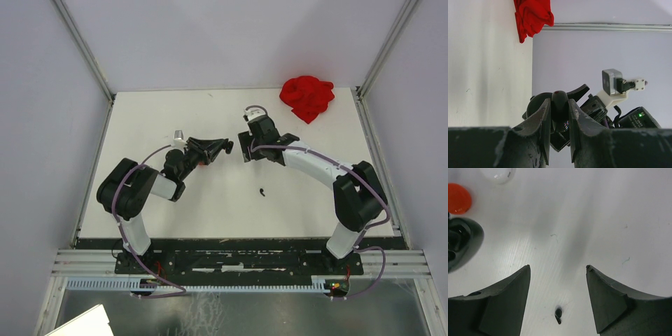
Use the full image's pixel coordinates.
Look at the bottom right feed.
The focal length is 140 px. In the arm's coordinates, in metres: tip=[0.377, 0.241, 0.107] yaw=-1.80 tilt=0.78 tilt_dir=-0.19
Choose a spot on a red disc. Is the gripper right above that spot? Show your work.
Red disc: pixel (458, 198)
Where the gripper would land: (560, 256)
Offset right in the image: about -0.163 m
Offset up in the image: about 0.095 m
Image right, in the arm's axes = (cos(yaw), sin(yaw)) = (cos(-1.80), sin(-1.80)) = (-0.227, -0.974)
Image up, in the arm's axes = (-sin(yaw), cos(yaw)) = (0.974, -0.227)
Move = offset right * image right + offset up * image up = -0.163 * (-0.227, -0.974) + 0.095 * (0.974, -0.227) = (0.130, 0.137) m
New position = tip + move = (0.377, 0.241) + (0.130, 0.137) = (0.507, 0.378) m
Length of the move = sqrt(0.130^2 + 0.137^2) = 0.189 m
Lined up (within 0.02 m)? 0.189 >= 0.02, so no
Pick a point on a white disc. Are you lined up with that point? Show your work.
White disc: pixel (498, 173)
Where the gripper would land: (560, 256)
Offset right in the image: about -0.094 m
Offset up in the image: about 0.131 m
Image right, in the arm's axes = (cos(yaw), sin(yaw)) = (cos(-1.80), sin(-1.80)) = (-0.227, -0.974)
Image up, in the arm's axes = (-sin(yaw), cos(yaw)) = (0.974, -0.227)
Move = offset right * image right + offset up * image up = -0.094 * (-0.227, -0.974) + 0.131 * (0.974, -0.227) = (0.149, 0.062) m
New position = tip + move = (0.377, 0.241) + (0.149, 0.062) = (0.526, 0.303) m
Length of the move = sqrt(0.149^2 + 0.062^2) = 0.161 m
Lined up (within 0.02 m)? 0.161 >= 0.02, so no
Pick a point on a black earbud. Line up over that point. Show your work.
Black earbud: pixel (558, 314)
Where the gripper would land: (560, 256)
Offset right in the image: about -0.003 m
Offset up in the image: about -0.109 m
Image right, in the arm's axes = (cos(yaw), sin(yaw)) = (cos(-1.80), sin(-1.80)) = (-0.227, -0.974)
Image up, in the arm's axes = (-sin(yaw), cos(yaw)) = (0.974, -0.227)
Move = offset right * image right + offset up * image up = -0.003 * (-0.227, -0.974) + (-0.109) * (0.974, -0.227) = (-0.105, 0.028) m
New position = tip + move = (0.377, 0.241) + (-0.105, 0.028) = (0.272, 0.269) m
Length of the move = sqrt((-0.105)^2 + 0.028^2) = 0.109 m
Lined up before the move (within 0.02 m)? 0.109 >= 0.02, so no
